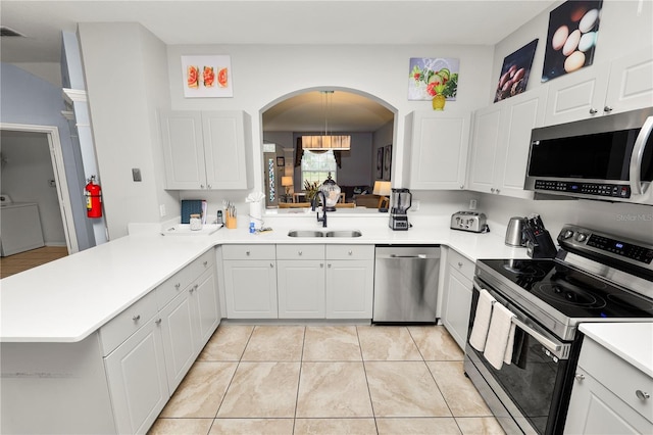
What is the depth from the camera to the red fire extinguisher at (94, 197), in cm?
255.5
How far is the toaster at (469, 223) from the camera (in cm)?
271.7
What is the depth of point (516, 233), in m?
2.215
